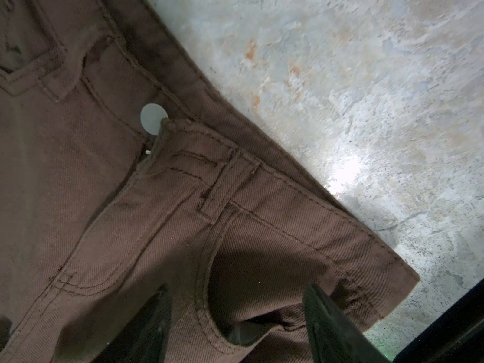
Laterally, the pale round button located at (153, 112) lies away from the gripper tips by 5.1 centimetres to the left.
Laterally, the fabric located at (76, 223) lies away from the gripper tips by 11.9 centimetres to the left.
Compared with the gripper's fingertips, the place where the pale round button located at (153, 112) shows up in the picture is higher.
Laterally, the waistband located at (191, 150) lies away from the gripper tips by 2.7 centimetres to the left.
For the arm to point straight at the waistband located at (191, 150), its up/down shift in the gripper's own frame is 4.4 centimetres up.
